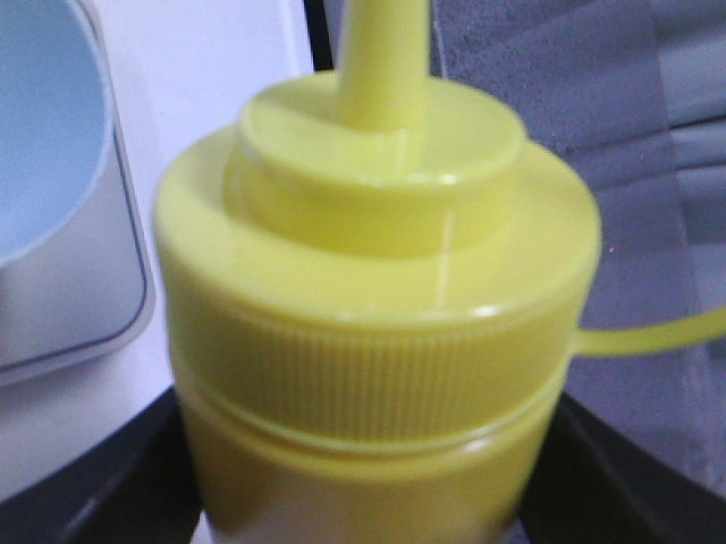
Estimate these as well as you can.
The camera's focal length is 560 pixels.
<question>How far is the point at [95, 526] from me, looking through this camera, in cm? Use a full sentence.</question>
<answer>Looking through the camera, the point at [95, 526] is about 6.5 cm away.</answer>
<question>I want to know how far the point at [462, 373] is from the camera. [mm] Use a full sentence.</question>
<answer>In camera coordinates, the point at [462, 373] has a depth of 62 mm.</answer>
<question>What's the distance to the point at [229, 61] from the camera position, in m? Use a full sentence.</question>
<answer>The camera sees the point at [229, 61] at a depth of 0.312 m.</answer>
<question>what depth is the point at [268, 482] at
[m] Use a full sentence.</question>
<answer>Along the camera's viewing axis, the point at [268, 482] is 0.072 m out.</answer>
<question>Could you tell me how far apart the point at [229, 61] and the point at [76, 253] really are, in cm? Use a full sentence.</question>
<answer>Measured in 3D, the distance from the point at [229, 61] to the point at [76, 253] is 15.8 cm.</answer>
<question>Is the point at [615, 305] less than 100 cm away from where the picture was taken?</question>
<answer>yes</answer>
